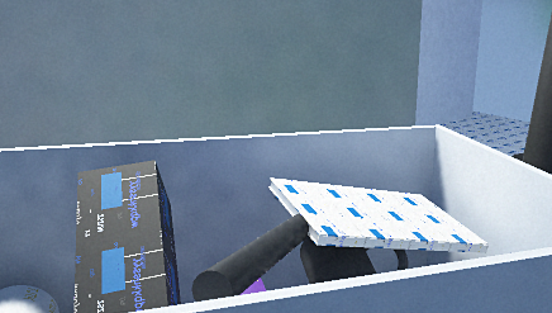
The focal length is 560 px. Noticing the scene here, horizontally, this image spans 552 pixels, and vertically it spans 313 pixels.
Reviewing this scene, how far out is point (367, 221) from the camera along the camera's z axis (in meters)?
0.566

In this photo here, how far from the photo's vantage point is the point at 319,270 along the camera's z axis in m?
0.548

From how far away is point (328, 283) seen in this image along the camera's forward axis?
0.326 meters

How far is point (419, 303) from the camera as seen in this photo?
0.334 m

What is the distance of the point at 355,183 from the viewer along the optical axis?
2.406 ft

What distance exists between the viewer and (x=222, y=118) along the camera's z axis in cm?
112.9
